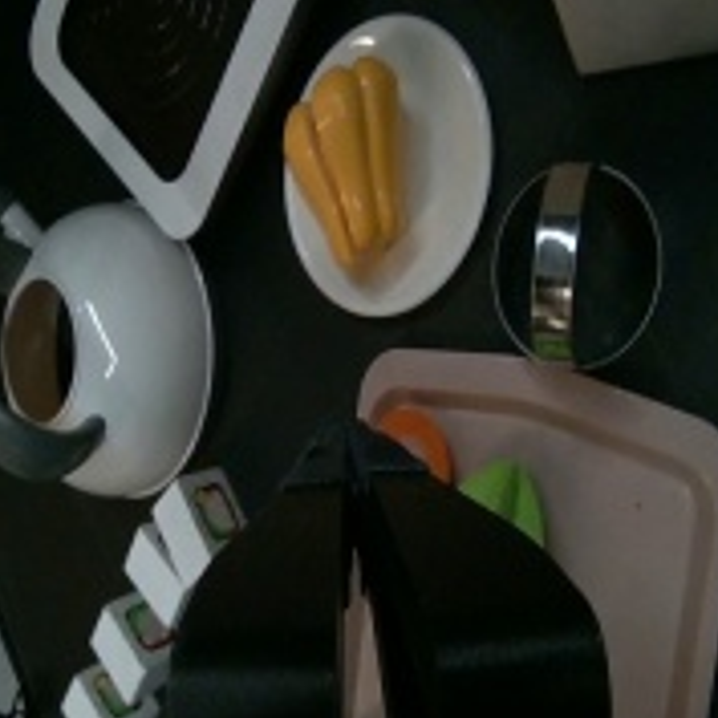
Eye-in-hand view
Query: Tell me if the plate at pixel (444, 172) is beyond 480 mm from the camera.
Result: No
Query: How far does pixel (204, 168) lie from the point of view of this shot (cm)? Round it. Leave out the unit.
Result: 34
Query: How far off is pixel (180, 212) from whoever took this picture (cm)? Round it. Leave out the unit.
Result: 35
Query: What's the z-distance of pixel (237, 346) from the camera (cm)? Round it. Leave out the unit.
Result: 36
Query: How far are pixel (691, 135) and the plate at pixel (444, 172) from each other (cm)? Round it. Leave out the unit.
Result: 10
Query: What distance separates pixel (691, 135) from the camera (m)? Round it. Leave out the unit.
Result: 0.26
